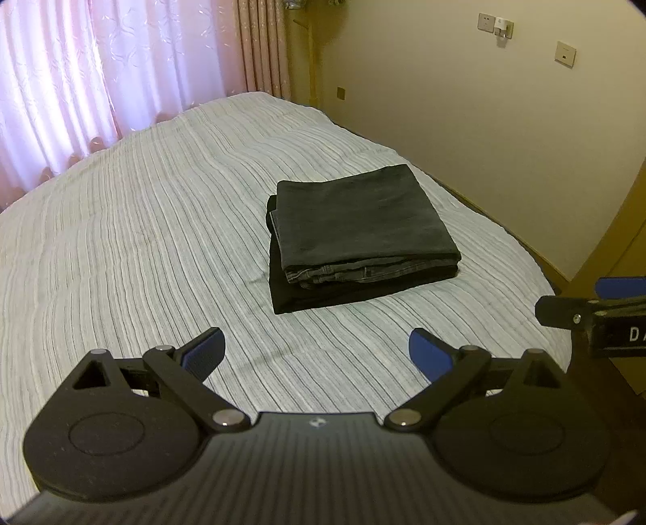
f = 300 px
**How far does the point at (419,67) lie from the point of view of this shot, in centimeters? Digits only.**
130.8

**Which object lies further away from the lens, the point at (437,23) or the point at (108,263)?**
point at (437,23)

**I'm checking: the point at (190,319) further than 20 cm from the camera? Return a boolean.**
True

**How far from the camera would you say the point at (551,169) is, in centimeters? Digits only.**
107.1

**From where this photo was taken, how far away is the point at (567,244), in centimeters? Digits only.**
115.5

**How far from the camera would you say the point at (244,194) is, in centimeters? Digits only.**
73.7

